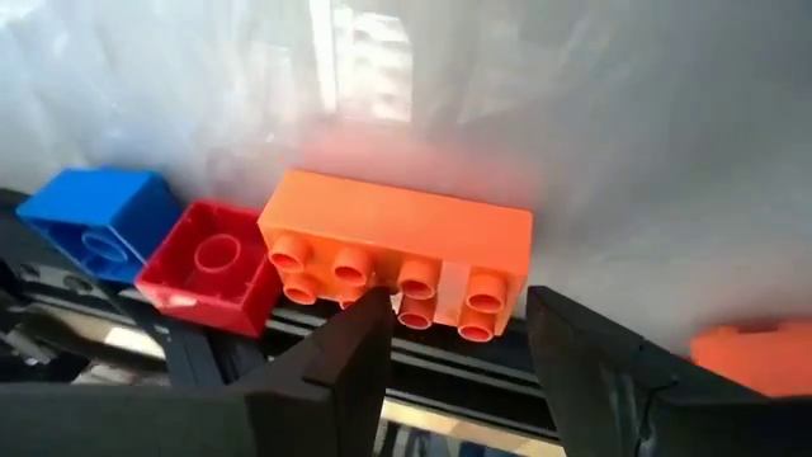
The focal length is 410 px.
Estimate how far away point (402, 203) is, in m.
0.098
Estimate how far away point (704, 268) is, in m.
0.100
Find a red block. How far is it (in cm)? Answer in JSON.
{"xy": [208, 265], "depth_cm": 11.2}
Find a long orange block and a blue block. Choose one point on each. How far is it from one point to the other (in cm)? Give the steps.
Long orange block: pixel (400, 248), depth ≈ 9.0 cm
Blue block: pixel (94, 217), depth ≈ 10.4 cm
Difference in the image plane ≈ 7.9 cm
Depth difference = 10.4 − 9.0 = 1.4 cm
Distance = √(difference in the image plane² + depth difference²) = √(7.9² + 1.4²) = 8.0 cm
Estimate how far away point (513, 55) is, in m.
0.070
